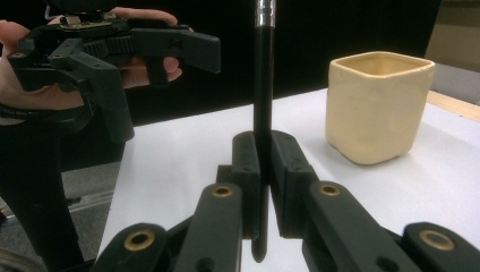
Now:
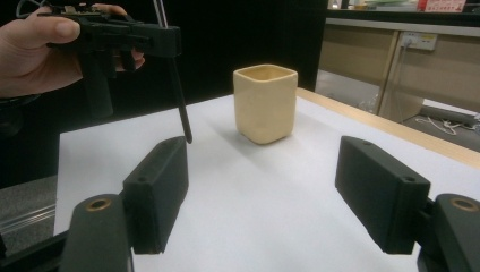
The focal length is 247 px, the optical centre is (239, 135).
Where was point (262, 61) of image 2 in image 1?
[350, 51]
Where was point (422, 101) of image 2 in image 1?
out of view
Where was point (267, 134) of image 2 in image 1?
[373, 152]
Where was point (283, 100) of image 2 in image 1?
[406, 104]
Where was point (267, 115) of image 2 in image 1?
[378, 125]
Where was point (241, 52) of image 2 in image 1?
[326, 40]
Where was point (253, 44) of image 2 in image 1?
[341, 31]
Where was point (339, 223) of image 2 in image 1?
out of view
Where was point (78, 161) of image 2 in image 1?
[139, 163]
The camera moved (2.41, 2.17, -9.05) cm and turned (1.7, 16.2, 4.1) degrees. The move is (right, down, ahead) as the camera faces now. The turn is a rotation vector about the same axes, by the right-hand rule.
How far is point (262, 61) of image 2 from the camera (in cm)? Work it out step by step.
Same point in image 1: (350, 51)
Lens distortion: small
Without the rotation = (350, 51) rotated by (-1.7, -16.2, -4.1) degrees = (268, 60)
Shift in x = 268 - 262 = 6 px, too small to triangulate
Depth by eye ~ 120.5 cm
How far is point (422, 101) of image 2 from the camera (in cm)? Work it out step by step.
Same point in image 1: out of view, so can't triangulate
Depth by eye ~ 201.3 cm
